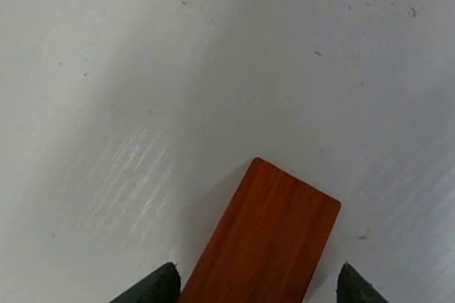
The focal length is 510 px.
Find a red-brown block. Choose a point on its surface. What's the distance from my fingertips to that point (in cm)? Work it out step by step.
Where the fingertips would meet: at (254, 273), depth: about 14.9 cm
Red-brown block: at (252, 291), depth: about 13.7 cm
Ahead = object depth - fingertip depth = 13.7 - 14.9 = -1.2 cm
Right of the fingertips: about 0.0 cm
Down from the fingertips: about 0.4 cm
Total distance = sqrt(ahead^2 + right^2 + down^2) = sqrt((-1.2)^2 + 0.0^2 + 0.4^2) = 1.3 cm
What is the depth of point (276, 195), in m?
0.144
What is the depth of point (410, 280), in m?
0.160
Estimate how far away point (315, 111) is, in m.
0.146
